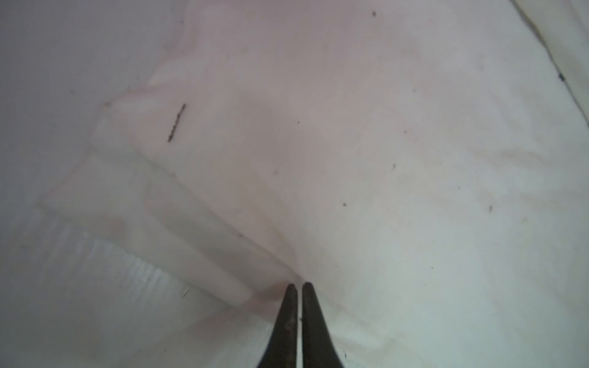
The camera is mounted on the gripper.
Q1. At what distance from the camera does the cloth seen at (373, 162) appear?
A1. 11.0 cm

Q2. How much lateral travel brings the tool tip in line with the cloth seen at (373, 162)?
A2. Right: 4.2 cm

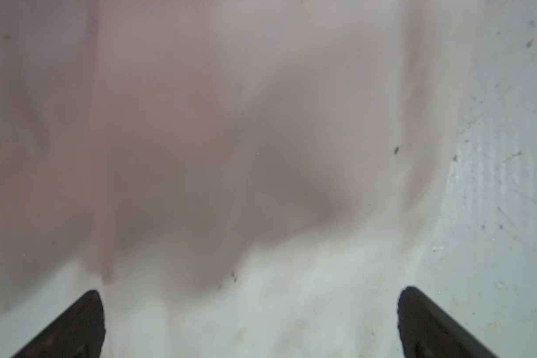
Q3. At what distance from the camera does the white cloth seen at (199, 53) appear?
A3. 10.6 cm

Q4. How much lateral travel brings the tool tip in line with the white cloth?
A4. Left: 1.6 cm

